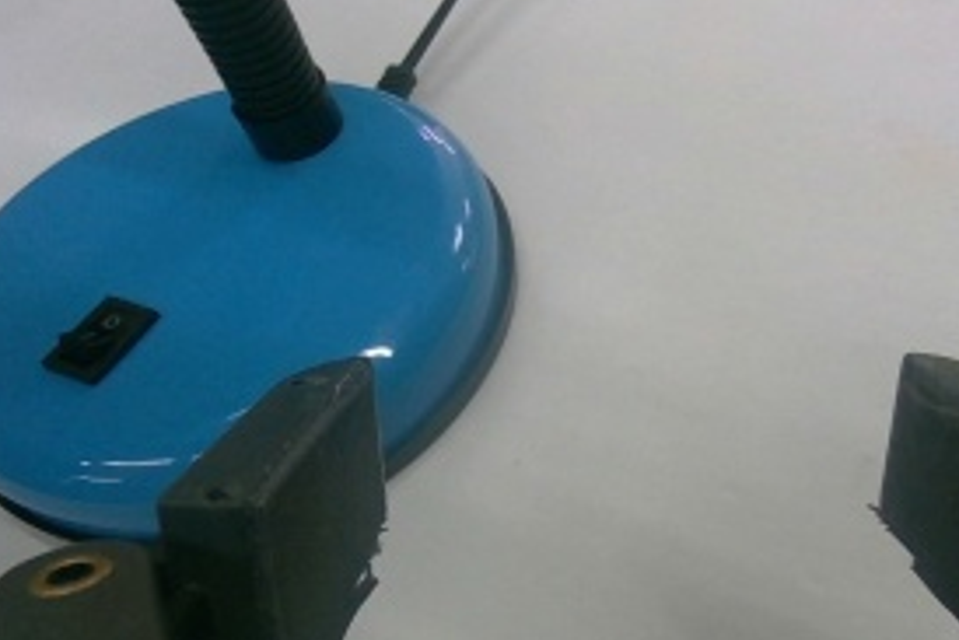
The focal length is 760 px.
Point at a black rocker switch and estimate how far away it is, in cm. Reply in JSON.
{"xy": [99, 337], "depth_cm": 16.3}
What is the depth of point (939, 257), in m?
0.185
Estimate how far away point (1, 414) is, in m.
0.157
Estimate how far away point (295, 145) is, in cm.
19.0
